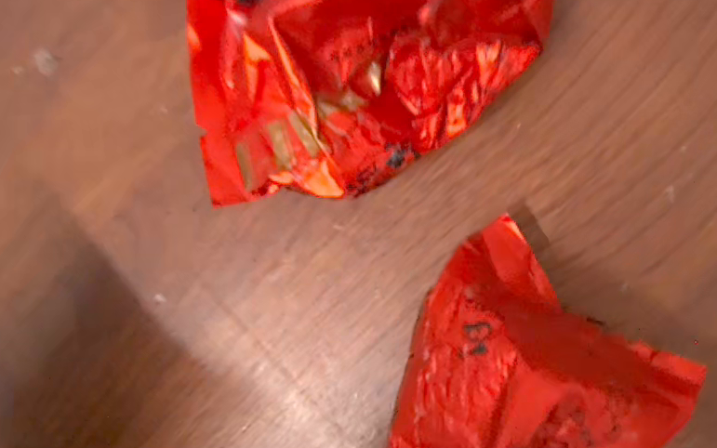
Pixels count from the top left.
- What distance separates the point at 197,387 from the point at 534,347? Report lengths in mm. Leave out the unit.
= 84
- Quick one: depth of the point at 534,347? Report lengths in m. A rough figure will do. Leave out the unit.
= 0.11
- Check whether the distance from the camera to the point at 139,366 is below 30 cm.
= yep
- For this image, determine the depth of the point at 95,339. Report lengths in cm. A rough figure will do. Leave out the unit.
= 16
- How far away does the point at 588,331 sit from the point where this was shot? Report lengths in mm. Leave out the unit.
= 117
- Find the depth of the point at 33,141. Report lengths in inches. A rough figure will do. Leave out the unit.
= 6
